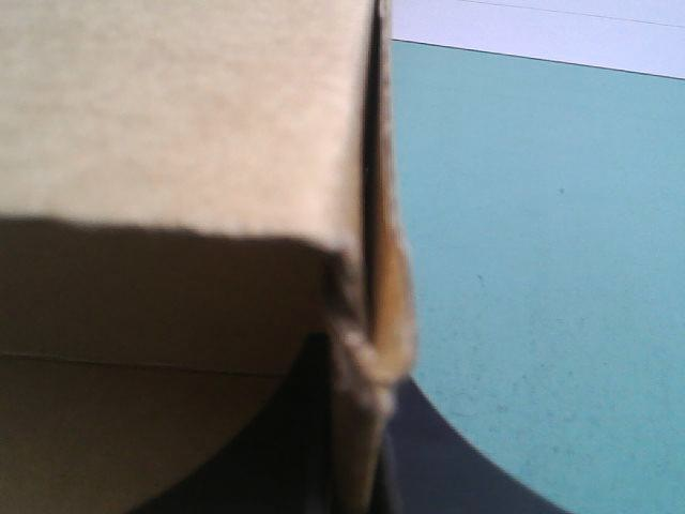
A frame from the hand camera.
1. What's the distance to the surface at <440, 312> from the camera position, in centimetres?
27.1cm
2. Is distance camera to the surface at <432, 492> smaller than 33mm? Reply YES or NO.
NO
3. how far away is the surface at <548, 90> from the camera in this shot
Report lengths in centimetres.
38.6cm
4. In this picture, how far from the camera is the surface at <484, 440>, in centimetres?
23.2cm
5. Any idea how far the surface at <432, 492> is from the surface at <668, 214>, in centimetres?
31.8cm
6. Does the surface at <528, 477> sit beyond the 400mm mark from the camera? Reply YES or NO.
NO
